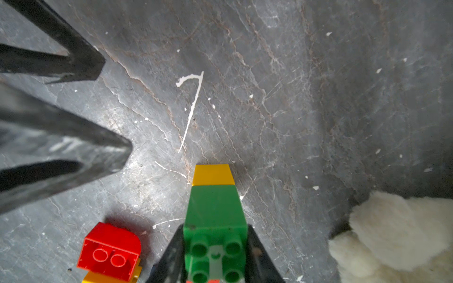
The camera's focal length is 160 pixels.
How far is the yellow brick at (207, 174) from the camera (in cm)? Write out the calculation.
Physical span ≈ 3.0 cm
Opposite edges: (194, 175), (231, 174)
Apparent span = √((231 − 194)² + (175 − 174)²) = 37 px
Distance from the camera = focal length × physical span ÷ apparent span = 160 × 3.0 ÷ 37 = 13.0 cm
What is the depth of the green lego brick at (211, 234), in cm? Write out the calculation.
Physical span ≈ 3.1 cm
Opposite edges: (183, 234), (247, 234)
Apparent span = 247 − 183 = 64 px
Distance from the camera = focal length × physical span ÷ apparent span = 160 × 3.1 ÷ 64 = 7.8 cm
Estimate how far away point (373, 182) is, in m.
0.164
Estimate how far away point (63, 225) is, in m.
0.155
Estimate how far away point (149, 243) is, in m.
0.165
